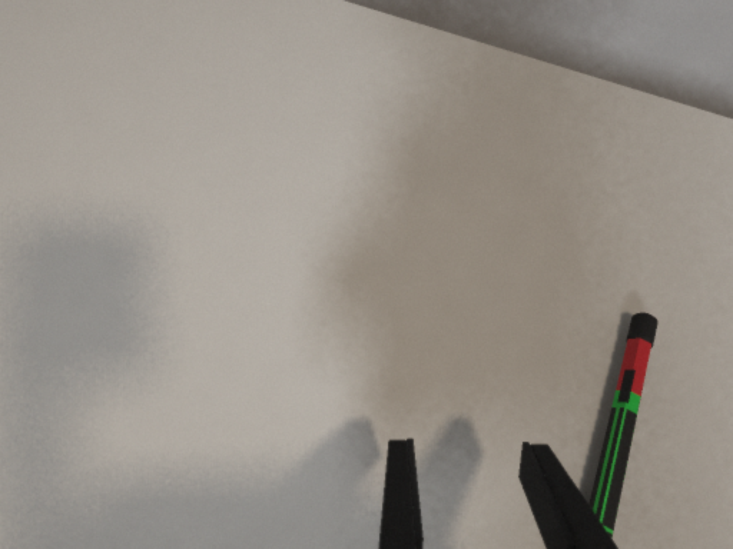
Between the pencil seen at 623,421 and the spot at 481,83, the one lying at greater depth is the spot at 481,83.
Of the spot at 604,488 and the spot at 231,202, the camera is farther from the spot at 231,202.
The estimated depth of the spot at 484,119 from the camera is 22 cm.
